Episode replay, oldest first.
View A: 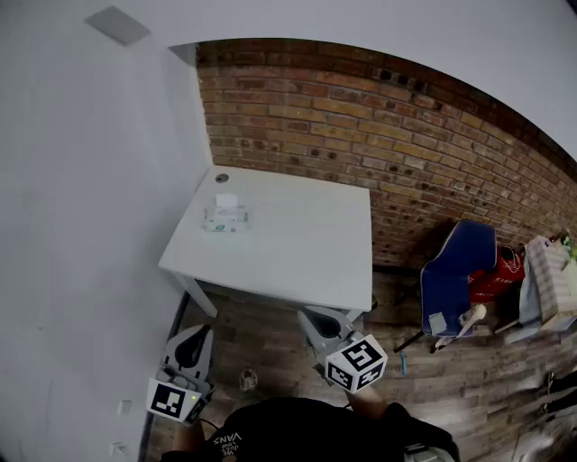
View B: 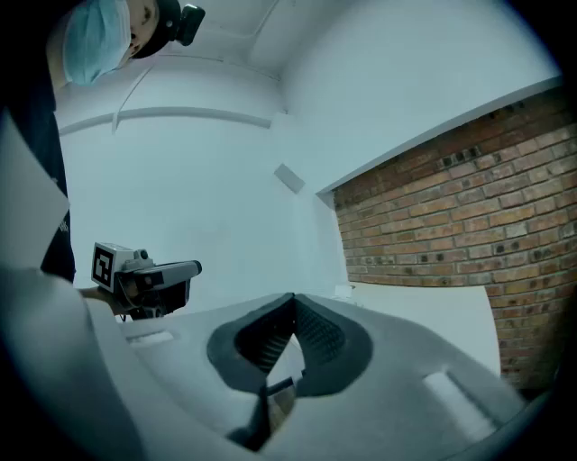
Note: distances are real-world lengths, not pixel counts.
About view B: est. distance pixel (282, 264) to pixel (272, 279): 5 inches
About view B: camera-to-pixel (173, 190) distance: 26 inches
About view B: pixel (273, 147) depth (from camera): 40 inches
